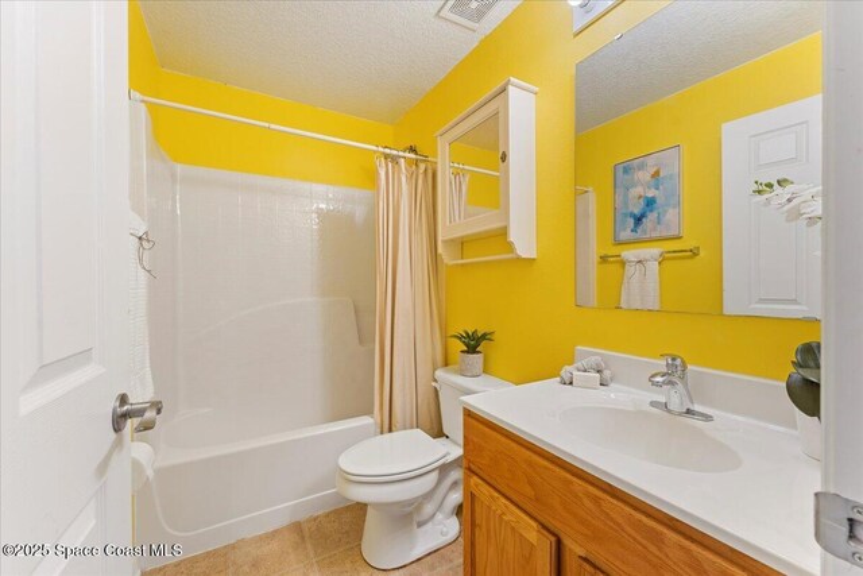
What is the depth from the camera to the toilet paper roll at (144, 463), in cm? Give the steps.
Edge pixels: (136, 441), (139, 489)
Physical span parallel to the image plane ≈ 15.4 cm
Apparent span = sqrt((139 - 136)^2 + (489 - 441)^2) = 48 px
Focal length ≈ 340 px
Depth = focal length * physical span / apparent span = 340 * 15.4 / 48 = 109.1 cm
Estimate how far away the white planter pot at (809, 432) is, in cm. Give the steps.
Edge pixels: (795, 409), (818, 460)
Physical span parallel to the image plane ≈ 10.6 cm
Apparent span = sqrt((818 - 795)^2 + (460 - 409)^2) = 56 px
Depth = focal length * physical span / apparent span = 340 * 10.6 / 56 = 64.4 cm
